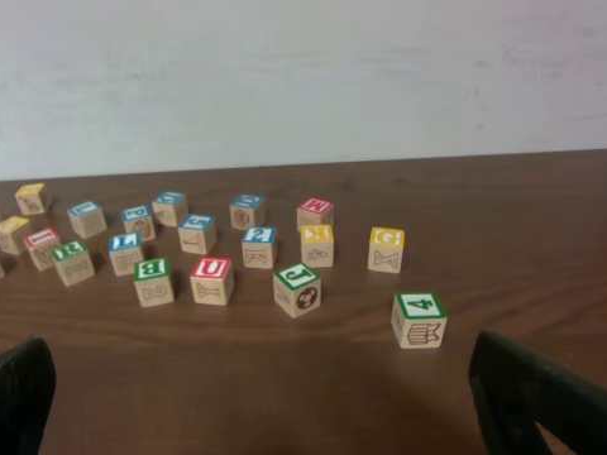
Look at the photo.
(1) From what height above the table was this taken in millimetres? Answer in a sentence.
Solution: The camera is 248 mm above the table.
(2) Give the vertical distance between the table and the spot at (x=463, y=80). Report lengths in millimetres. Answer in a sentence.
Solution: The spot at (x=463, y=80) is 110 mm above the table.
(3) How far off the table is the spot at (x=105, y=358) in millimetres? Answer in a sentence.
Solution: Relative to the table, the height of the spot at (x=105, y=358) is 0 mm.
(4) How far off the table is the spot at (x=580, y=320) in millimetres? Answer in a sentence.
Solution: The spot at (x=580, y=320) is 0 mm above the table.
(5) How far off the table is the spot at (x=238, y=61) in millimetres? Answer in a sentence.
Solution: The spot at (x=238, y=61) is 152 mm above the table.
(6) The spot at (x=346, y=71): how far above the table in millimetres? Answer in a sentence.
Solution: Measured up from the table, the spot at (x=346, y=71) is at 131 mm.
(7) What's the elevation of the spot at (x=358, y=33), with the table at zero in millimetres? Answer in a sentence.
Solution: The spot at (x=358, y=33) is 178 mm above the table.
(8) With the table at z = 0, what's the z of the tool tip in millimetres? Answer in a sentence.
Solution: The tool tip's height over the table is 169 mm.
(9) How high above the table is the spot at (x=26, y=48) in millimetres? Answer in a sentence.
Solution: The spot at (x=26, y=48) is 187 mm above the table.
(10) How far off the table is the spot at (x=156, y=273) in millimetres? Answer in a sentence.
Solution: Relative to the table, the height of the spot at (x=156, y=273) is 30 mm.
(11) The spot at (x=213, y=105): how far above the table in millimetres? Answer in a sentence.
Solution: The spot at (x=213, y=105) is 95 mm above the table.
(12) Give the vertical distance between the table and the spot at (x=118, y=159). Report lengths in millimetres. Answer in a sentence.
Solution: Relative to the table, the height of the spot at (x=118, y=159) is 23 mm.
